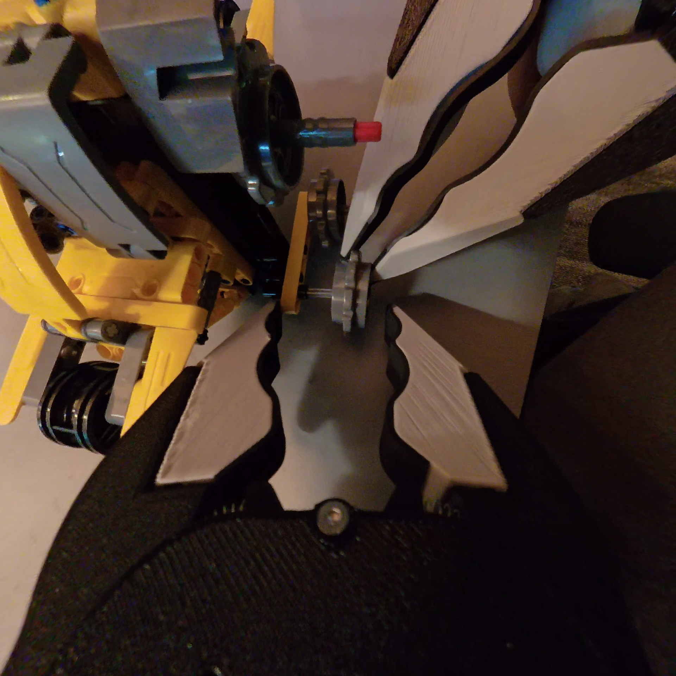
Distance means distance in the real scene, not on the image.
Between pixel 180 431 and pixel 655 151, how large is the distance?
143 millimetres

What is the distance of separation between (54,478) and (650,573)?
0.871ft

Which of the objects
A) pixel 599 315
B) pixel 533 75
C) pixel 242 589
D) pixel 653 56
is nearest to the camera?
pixel 242 589

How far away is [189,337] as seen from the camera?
0.090 m

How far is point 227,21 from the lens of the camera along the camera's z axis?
6.3 cm

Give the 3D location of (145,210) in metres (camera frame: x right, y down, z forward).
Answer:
(-0.055, -0.037, 0.082)

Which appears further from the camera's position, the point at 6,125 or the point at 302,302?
the point at 302,302

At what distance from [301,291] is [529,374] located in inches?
4.66

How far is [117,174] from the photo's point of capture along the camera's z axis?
3.12 inches

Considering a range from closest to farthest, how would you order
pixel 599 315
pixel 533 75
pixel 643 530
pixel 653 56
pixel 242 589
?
1. pixel 242 589
2. pixel 653 56
3. pixel 643 530
4. pixel 533 75
5. pixel 599 315

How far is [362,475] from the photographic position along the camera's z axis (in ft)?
0.449

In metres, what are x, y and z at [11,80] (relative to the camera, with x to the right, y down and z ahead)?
(-0.058, -0.046, 0.050)

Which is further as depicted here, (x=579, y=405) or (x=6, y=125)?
(x=579, y=405)

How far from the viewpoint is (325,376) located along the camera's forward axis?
0.501 feet

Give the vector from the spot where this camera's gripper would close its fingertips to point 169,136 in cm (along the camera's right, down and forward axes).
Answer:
(-3.8, -3.1, -8.9)

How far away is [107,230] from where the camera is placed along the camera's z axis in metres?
0.072

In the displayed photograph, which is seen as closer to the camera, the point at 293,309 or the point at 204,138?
the point at 204,138

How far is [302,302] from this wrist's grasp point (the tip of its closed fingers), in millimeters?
26

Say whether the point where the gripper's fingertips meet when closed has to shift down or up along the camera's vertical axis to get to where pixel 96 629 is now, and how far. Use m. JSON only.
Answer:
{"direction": "down", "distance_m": 0.055}

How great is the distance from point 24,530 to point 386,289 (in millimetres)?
237

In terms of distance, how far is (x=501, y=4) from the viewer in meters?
0.077

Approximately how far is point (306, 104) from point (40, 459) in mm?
286

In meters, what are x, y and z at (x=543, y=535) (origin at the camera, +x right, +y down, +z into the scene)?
(0.039, 0.037, 0.053)

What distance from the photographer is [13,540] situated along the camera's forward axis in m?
0.153

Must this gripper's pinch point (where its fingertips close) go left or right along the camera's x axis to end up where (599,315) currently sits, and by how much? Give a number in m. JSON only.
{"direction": "right", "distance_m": 0.135}

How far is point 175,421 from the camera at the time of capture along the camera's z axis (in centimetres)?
7.5

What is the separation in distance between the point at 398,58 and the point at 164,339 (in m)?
0.116
